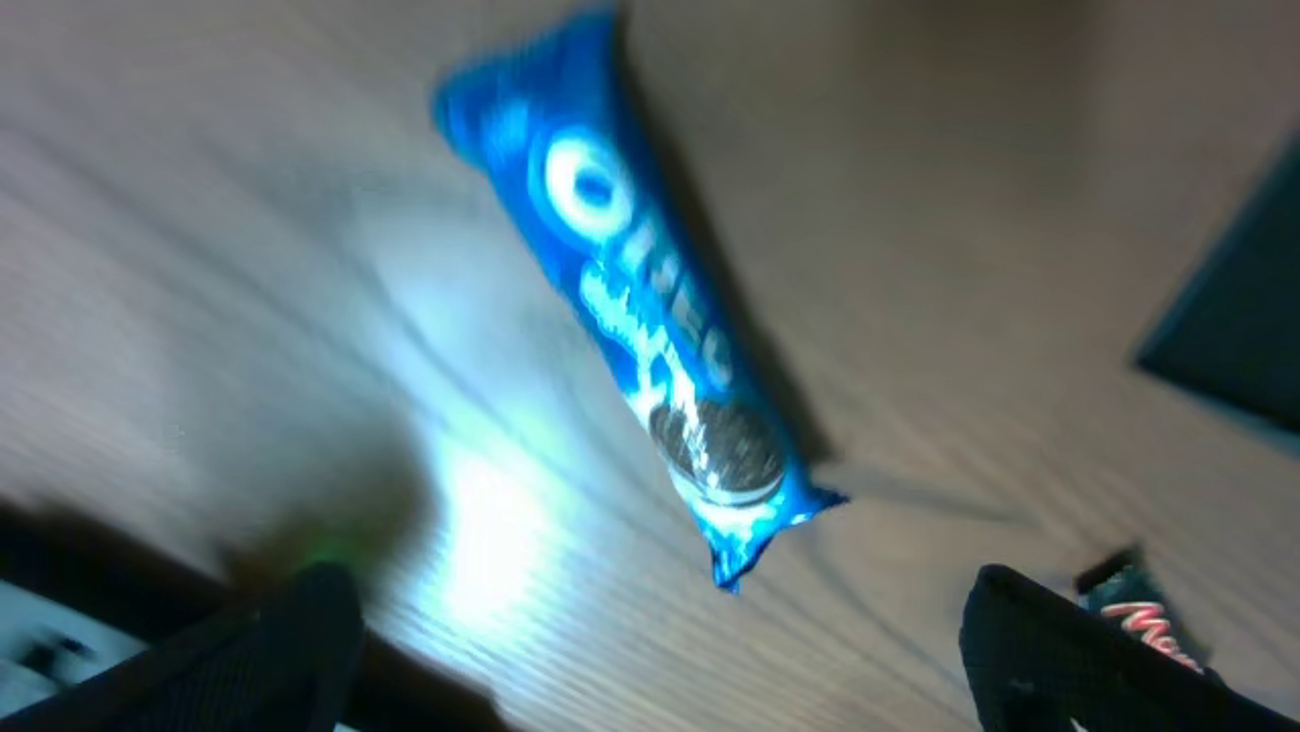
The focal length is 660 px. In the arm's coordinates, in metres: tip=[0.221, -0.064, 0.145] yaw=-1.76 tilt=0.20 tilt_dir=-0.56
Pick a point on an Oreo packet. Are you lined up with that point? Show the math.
Oreo packet: at (535, 118)
Going straight down, the gripper lands at: (625, 379)
Gap right in the picture ≈ -0.026 m
Gap up in the picture ≈ 0.076 m
Picture right, in the arm's axes = (cos(yaw), sin(yaw)) = (cos(-1.76), sin(-1.76)) = (-0.188, -0.982)
Picture up, in the arm's axes = (-sin(yaw), cos(yaw)) = (0.982, -0.188)
Move = gap right × picture right + gap up × picture up = -0.026 × (-0.188, -0.982) + 0.076 × (0.982, -0.188) = (0.080, 0.011) m
Goal = tip + move = (0.221, -0.064) + (0.080, 0.011) = (0.301, -0.053) m
Distance to move = √(0.080² + 0.011²) = 0.081 m
Lined up (within 0.02 m)? 0.081 ≥ 0.02, so no
